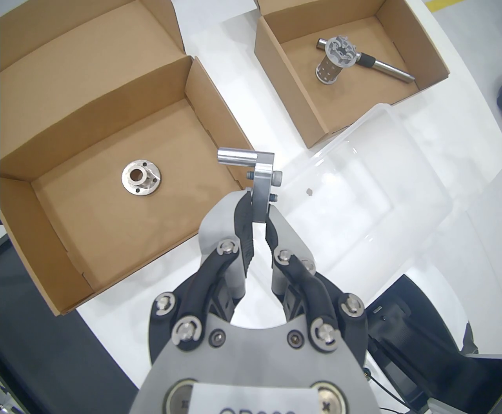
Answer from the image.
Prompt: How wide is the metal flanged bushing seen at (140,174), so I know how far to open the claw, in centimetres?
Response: Best guess: 6 cm.

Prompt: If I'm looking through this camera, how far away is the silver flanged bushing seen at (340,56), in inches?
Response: 12 in or so.

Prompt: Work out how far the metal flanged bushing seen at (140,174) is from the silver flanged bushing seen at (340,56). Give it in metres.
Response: 0.38 m or so.

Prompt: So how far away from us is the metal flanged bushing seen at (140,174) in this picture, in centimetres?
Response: Roughly 30 cm.

